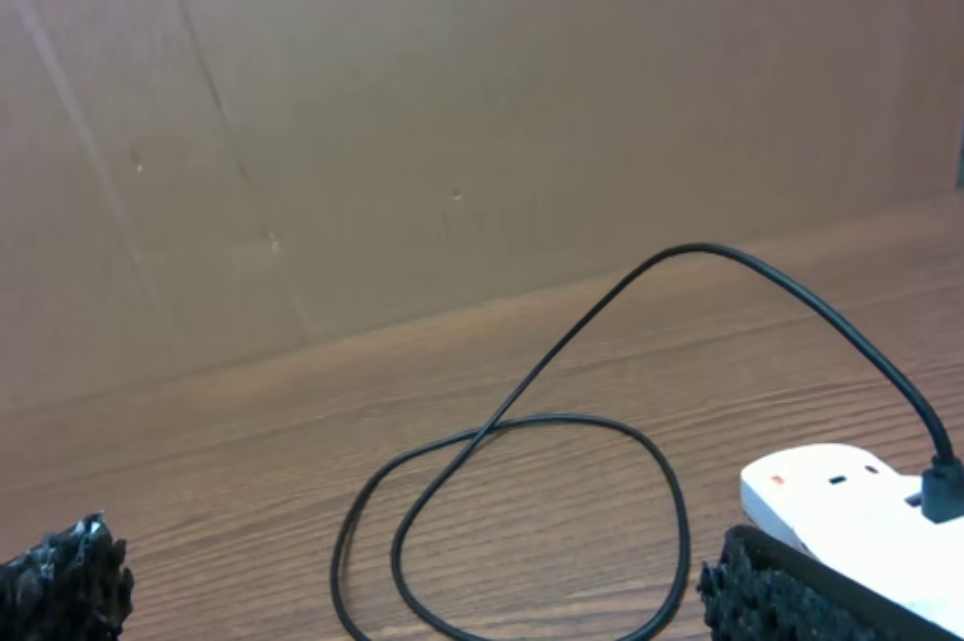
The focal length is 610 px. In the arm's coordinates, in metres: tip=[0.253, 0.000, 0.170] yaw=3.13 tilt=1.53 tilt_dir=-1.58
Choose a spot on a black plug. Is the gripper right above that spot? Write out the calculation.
Black plug: at (946, 489)
Spot straight below the gripper: below the picture
Offset right in the picture ≈ 0.158 m
Offset up in the picture ≈ 0.094 m
Picture right, in the arm's axes = (cos(yaw), sin(yaw)) = (cos(3.13), sin(3.13)) = (-1.000, 0.012)
Picture up, in the arm's axes = (-sin(yaw), cos(yaw)) = (-0.012, -1.000)
Move = offset right · picture right + offset up · picture up = 0.158 · (-1.000, 0.012) + 0.094 · (-0.012, -1.000) = (-0.159, -0.092) m
New position = tip + move = (0.253, 0.000) + (-0.159, -0.092) = (0.094, -0.092) m
Distance to move = √((-0.159)² + (-0.092)²) = 0.184 m
Lined up (within 0.02 m)? 0.184 ≥ 0.02, so no
